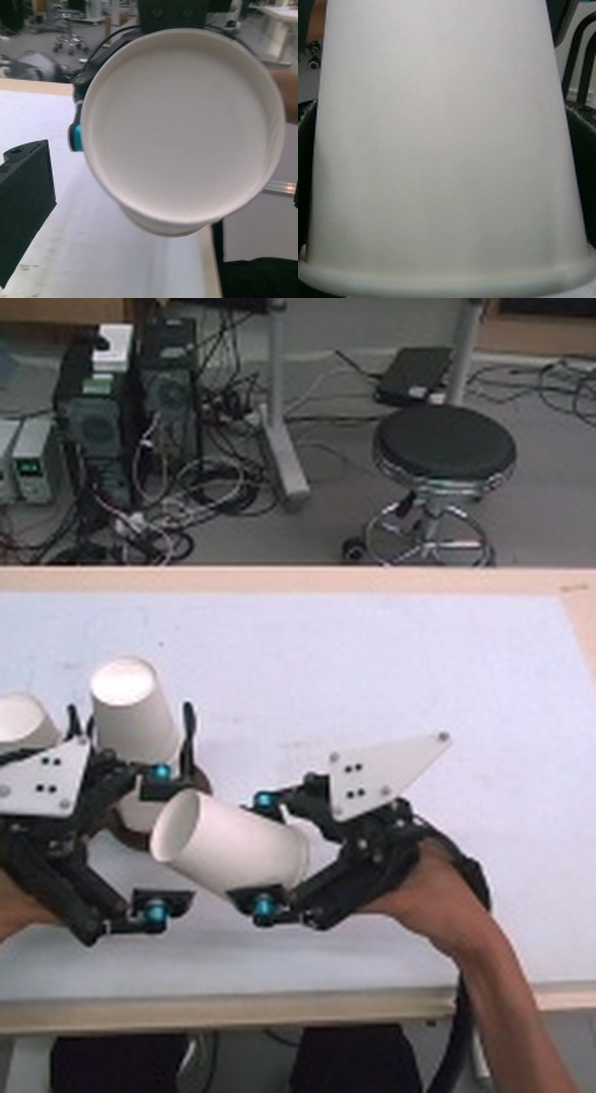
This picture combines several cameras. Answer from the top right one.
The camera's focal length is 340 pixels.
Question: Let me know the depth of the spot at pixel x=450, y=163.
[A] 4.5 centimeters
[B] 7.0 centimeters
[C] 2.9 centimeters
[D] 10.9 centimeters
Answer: [B] 7.0 centimeters

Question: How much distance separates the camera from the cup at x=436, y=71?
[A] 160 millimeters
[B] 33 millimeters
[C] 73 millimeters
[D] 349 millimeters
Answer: [C] 73 millimeters

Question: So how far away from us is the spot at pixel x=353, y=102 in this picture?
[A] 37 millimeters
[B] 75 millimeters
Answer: [B] 75 millimeters

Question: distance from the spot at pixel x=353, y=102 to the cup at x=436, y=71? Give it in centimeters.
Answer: 2.0 centimeters

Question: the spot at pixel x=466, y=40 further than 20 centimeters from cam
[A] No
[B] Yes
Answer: [A] No

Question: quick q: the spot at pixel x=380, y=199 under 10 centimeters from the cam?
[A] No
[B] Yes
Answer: [B] Yes

